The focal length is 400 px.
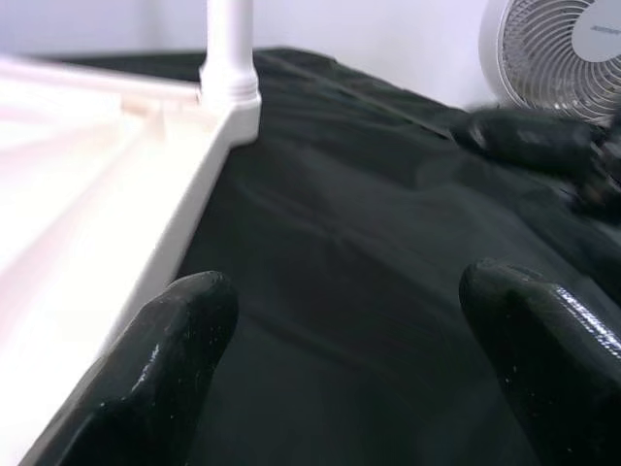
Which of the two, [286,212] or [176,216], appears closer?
[176,216]

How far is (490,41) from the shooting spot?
0.604 meters

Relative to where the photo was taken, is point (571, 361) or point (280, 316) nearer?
point (571, 361)

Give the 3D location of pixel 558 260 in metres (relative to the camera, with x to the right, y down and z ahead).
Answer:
(0.159, 0.018, 0.255)

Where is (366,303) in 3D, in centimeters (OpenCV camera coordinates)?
(2.6, 3.6, 20.2)

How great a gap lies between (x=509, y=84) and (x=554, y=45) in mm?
73

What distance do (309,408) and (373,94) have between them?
0.402 meters

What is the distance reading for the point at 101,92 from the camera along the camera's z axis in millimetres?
304

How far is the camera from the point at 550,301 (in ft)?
0.233

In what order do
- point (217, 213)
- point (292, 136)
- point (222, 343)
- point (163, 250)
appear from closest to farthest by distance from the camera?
point (222, 343)
point (163, 250)
point (217, 213)
point (292, 136)

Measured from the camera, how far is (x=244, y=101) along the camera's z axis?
0.314 m

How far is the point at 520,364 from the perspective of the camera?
7.6cm

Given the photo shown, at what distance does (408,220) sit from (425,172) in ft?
0.258

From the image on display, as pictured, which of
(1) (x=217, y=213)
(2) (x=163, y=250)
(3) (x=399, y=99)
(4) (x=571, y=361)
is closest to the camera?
(4) (x=571, y=361)

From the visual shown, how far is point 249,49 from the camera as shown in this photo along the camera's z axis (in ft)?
0.995

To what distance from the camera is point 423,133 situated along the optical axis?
392 mm

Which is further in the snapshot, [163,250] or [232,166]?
[232,166]

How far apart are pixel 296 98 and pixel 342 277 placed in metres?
0.270

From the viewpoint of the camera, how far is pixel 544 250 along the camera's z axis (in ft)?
0.855

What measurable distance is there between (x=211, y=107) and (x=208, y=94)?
0.011m

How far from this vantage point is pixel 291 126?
36.4cm

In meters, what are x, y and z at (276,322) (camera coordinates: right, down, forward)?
(-0.019, 0.042, 0.184)

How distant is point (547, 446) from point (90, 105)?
0.340 meters
